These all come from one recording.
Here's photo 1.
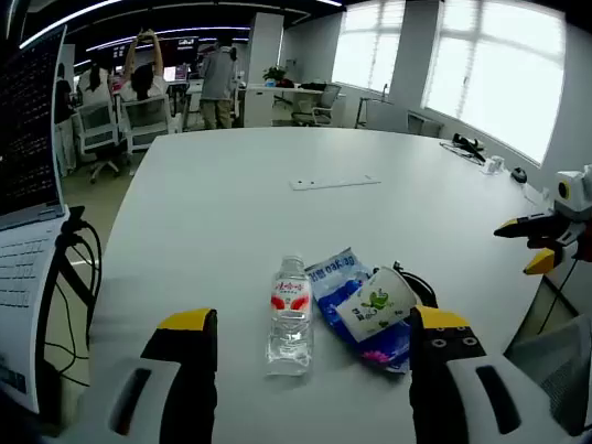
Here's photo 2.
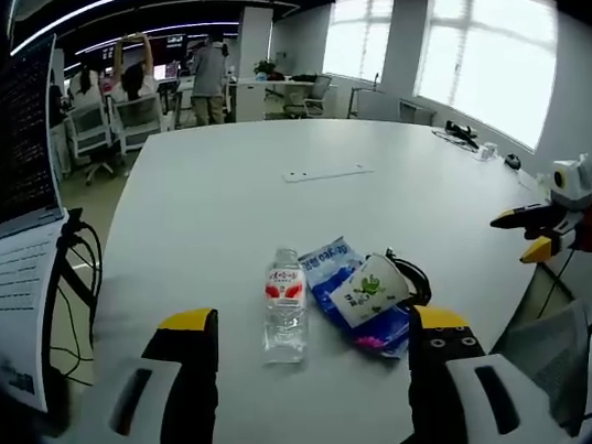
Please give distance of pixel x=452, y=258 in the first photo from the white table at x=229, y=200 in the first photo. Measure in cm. 51.2
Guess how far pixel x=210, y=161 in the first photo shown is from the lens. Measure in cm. 67.6
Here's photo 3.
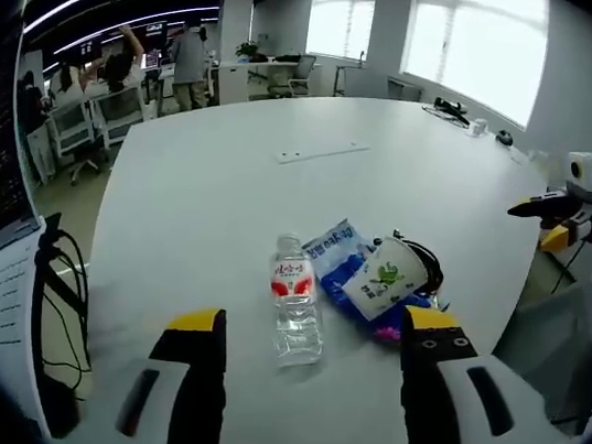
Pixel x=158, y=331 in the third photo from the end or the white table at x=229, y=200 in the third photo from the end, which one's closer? pixel x=158, y=331 in the third photo from the end
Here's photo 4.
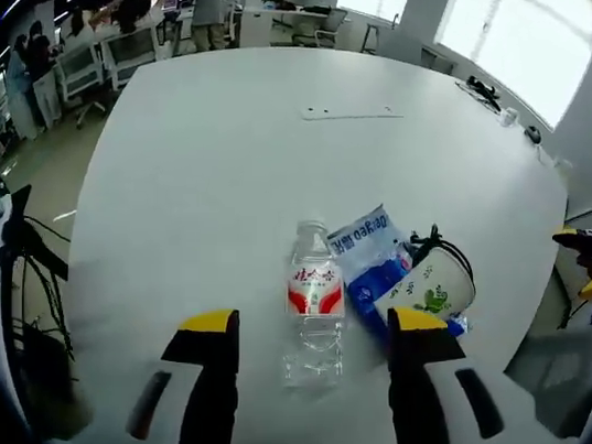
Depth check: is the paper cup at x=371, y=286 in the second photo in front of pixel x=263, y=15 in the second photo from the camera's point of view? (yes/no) Yes.
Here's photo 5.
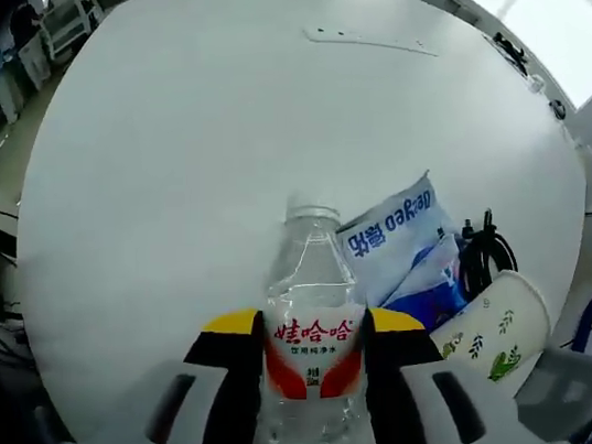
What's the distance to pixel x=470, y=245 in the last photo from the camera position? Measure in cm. 16.4
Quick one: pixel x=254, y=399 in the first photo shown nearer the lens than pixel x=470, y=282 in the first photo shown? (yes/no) Yes.
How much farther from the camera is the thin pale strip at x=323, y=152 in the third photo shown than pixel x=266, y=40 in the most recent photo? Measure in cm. 34.7
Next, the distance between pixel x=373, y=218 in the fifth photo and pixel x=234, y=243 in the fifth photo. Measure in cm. 9.9
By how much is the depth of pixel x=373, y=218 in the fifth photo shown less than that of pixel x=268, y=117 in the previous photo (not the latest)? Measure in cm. 26.3
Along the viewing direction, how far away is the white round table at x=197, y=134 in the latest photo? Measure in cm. 18.4
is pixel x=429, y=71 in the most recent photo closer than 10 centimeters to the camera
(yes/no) No.
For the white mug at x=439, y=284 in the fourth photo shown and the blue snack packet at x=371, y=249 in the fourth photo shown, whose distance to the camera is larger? blue snack packet
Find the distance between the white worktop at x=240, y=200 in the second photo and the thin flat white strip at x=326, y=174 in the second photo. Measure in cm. 25.8
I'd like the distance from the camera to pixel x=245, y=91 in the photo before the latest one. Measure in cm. 47.5
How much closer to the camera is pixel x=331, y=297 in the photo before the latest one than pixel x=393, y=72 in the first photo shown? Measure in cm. 252.4
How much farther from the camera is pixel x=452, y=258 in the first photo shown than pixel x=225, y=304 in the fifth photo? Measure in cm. 27.1
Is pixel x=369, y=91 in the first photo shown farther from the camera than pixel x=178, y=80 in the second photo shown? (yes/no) Yes.
